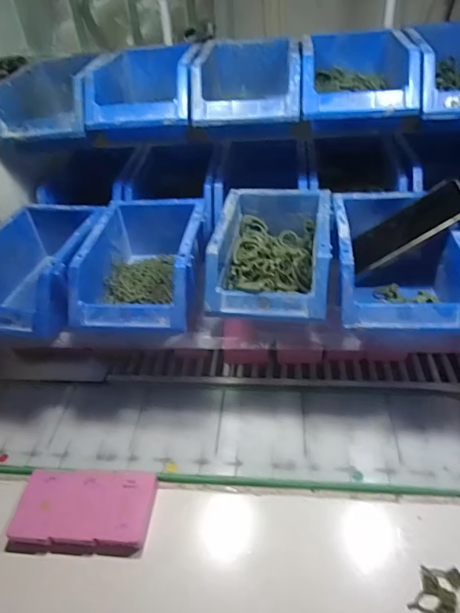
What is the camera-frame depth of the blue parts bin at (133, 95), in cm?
57.8
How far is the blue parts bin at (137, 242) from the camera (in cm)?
49.5
